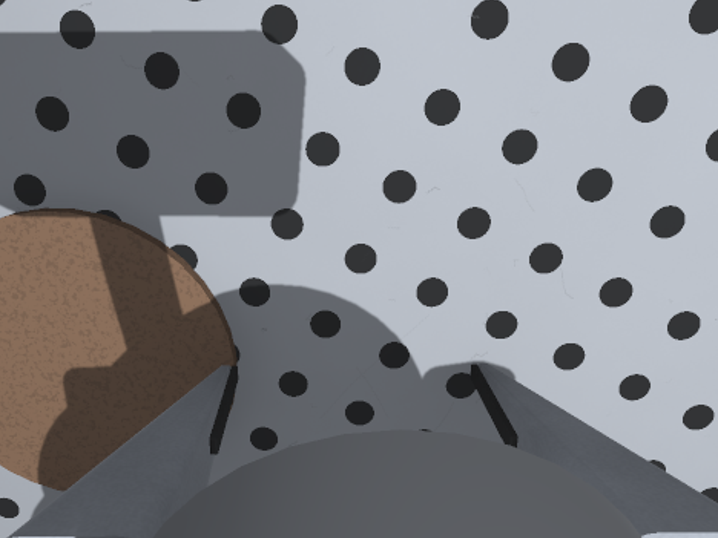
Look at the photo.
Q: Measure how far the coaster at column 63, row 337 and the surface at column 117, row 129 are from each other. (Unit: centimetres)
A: 6.6 cm
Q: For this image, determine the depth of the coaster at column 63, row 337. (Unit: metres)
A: 0.153 m
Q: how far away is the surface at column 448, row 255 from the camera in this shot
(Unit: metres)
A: 0.151 m
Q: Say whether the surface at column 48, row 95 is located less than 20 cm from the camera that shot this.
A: yep
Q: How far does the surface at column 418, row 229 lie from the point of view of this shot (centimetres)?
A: 14.8 cm
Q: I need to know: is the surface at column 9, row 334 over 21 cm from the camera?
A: nope
